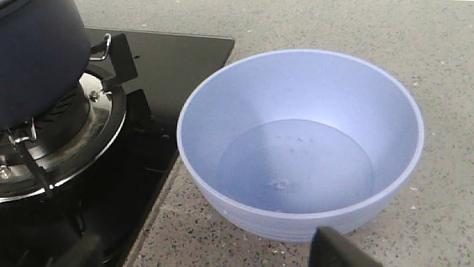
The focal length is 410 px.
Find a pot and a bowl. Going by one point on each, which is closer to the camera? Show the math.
Pot: at (13, 47), depth ≈ 26.4 cm
Bowl: at (299, 141), depth ≈ 31.6 cm
Compare the depths: 26.4 < 31.6
Answer: pot
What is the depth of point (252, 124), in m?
0.321
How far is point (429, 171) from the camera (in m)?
0.303
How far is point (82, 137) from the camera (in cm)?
36.0
